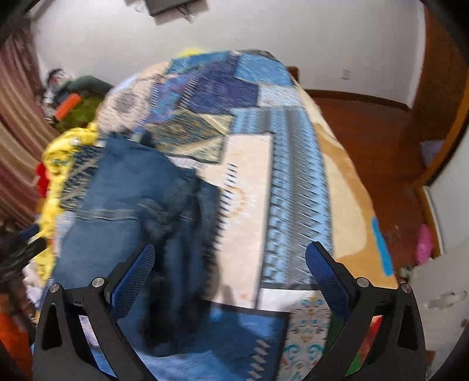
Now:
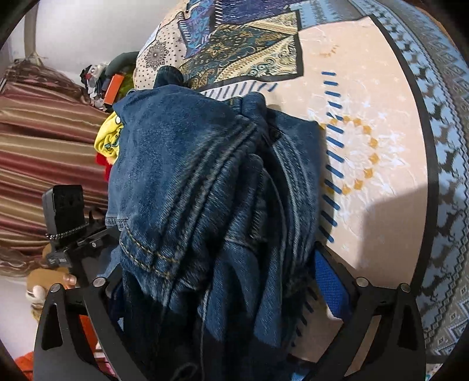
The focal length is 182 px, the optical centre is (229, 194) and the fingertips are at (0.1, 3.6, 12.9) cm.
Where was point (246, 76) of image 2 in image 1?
[189, 156]
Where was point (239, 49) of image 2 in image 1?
[189, 135]
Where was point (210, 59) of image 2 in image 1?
[170, 134]
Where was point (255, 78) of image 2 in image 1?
[194, 159]
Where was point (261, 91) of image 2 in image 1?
[195, 167]
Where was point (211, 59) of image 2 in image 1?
[170, 135]
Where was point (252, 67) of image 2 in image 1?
[193, 151]
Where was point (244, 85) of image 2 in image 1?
[187, 161]
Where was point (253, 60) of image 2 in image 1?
[195, 147]
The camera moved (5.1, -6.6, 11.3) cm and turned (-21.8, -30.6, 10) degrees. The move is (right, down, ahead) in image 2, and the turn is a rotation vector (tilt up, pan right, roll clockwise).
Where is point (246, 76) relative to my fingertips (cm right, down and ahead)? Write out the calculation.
Match in image 1: (189, 156)
Lens distortion: too large to triangulate
Depth ~ 15.5 cm
Right of the camera ~ 1.8 cm
Down from the camera ~ -11.8 cm
Offset = (right, down, depth) - fingertips = (1.8, -11.8, 15.5) - (0.1, 3.6, 12.9) = (1.7, -15.4, 2.6) cm
If I closed now, would that point be between the fingertips? no
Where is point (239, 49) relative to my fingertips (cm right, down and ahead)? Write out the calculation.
Match in image 1: (189, 135)
Lens distortion: too large to triangulate
Depth ~ 17.4 cm
Right of the camera ~ 1.3 cm
Down from the camera ~ -18.1 cm
Offset = (right, down, depth) - fingertips = (1.3, -18.1, 17.4) - (0.1, 3.6, 12.9) = (1.2, -21.7, 4.5) cm
If I closed now, would that point be between the fingertips? no
